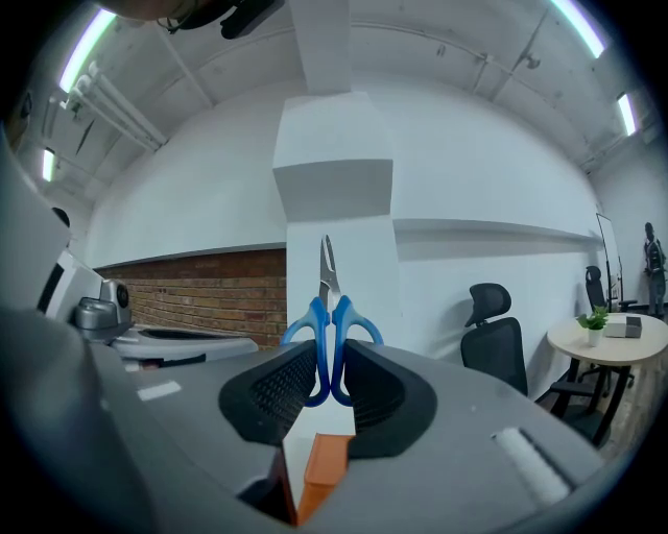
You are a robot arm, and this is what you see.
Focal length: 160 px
(1) If you stretched a string from the spot at (446,306) straight to the spot at (287,127), how long would it be?
Options: 109 centimetres | 217 centimetres | 27 centimetres | 54 centimetres
Solution: 109 centimetres
(2) Range to the spot at (208,353)?
Options: 8 centimetres | 33 centimetres | 16 centimetres | 68 centimetres
Solution: 8 centimetres
(3) whats closer to the camera the spot at (238,187) or the spot at (287,127)
Options: the spot at (287,127) | the spot at (238,187)
Solution: the spot at (287,127)
(4) From the camera, how far is the spot at (446,306)?
Options: 33 centimetres | 139 centimetres | 67 centimetres
Solution: 67 centimetres
(5) Along the viewing direction, how far away is the spot at (443,239)?
Options: 118 centimetres | 73 centimetres
Solution: 73 centimetres
